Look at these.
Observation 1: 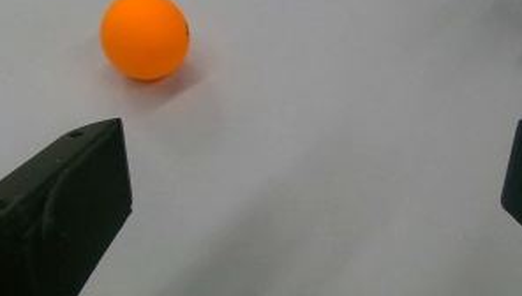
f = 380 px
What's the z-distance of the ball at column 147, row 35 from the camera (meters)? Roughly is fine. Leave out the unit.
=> 0.17
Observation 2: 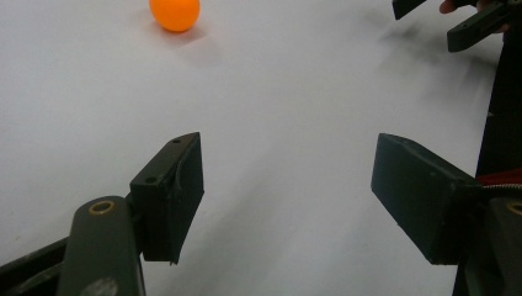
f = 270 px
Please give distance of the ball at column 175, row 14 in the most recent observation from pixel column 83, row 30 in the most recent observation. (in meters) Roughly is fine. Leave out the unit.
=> 0.07
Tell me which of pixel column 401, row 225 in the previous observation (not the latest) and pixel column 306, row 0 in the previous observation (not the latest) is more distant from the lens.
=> pixel column 306, row 0 in the previous observation (not the latest)
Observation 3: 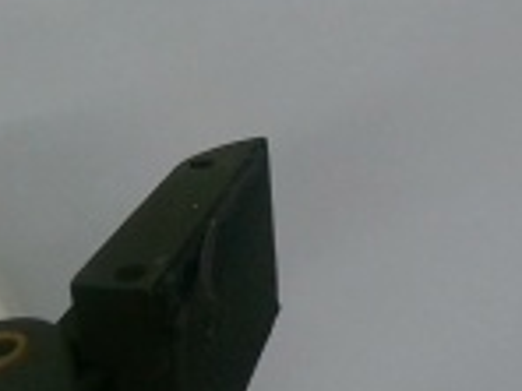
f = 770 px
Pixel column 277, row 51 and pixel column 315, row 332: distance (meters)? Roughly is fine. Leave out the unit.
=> 0.10
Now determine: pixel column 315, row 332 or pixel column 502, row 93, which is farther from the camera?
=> pixel column 502, row 93
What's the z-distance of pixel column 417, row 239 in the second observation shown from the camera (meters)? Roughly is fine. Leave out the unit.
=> 0.08
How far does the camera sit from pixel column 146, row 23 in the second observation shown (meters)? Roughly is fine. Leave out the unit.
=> 0.23
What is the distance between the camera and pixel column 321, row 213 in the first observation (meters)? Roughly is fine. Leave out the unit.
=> 0.16
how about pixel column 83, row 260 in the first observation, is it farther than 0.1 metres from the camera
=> No.
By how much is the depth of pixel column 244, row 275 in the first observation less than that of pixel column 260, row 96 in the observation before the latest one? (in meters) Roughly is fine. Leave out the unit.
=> 0.06
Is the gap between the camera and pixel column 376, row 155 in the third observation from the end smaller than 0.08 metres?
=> No.
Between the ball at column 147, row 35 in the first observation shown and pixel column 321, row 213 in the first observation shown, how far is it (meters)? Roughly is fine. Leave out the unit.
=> 0.11
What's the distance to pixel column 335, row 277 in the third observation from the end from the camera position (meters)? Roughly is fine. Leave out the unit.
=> 0.15
